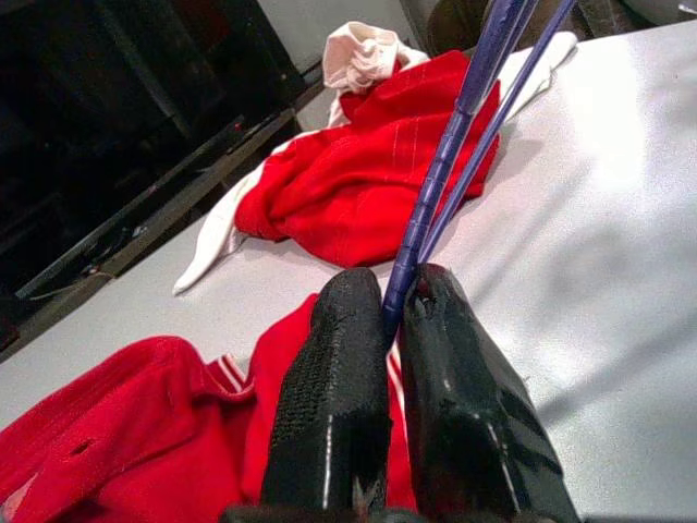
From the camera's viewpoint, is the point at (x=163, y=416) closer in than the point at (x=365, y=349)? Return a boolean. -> false
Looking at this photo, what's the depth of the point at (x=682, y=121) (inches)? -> 10.4 in
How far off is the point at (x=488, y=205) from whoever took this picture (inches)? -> 11.9 in
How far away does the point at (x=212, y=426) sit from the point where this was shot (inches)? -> 7.7 in
